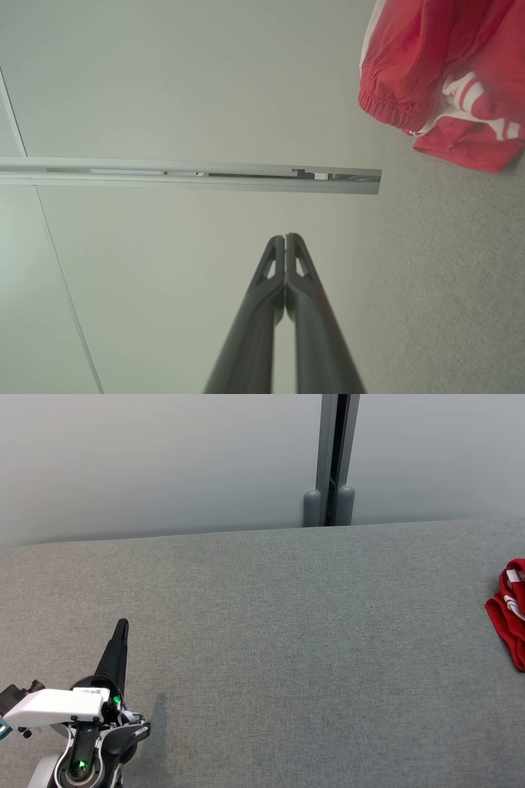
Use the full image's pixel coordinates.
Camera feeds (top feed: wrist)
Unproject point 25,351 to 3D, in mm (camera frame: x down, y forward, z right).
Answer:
(527, 933, -805)

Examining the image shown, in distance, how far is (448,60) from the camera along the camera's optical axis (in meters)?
0.177

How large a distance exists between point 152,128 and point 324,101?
1.428 feet

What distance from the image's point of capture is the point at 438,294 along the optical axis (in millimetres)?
223

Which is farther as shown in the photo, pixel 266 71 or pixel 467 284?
pixel 266 71

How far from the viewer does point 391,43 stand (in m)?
0.210

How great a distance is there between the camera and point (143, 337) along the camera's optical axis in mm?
899

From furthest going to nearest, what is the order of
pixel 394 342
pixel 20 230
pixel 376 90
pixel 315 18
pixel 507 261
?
pixel 20 230 → pixel 315 18 → pixel 394 342 → pixel 376 90 → pixel 507 261

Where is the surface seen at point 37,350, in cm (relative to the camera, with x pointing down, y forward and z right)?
(51.6, 92.7, -75.5)

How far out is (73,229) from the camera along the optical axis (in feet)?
2.561

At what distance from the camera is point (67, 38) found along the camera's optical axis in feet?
2.114

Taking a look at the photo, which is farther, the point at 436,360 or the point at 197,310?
the point at 197,310

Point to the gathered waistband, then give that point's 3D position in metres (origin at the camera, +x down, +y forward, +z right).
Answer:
[388, 104], at (-0.074, 0.208, 0.100)

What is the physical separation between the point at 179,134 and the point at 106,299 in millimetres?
560

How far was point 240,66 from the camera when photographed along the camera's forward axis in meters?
0.638

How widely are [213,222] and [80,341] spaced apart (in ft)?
2.059

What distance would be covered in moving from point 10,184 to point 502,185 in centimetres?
100.8

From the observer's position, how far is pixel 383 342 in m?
0.352
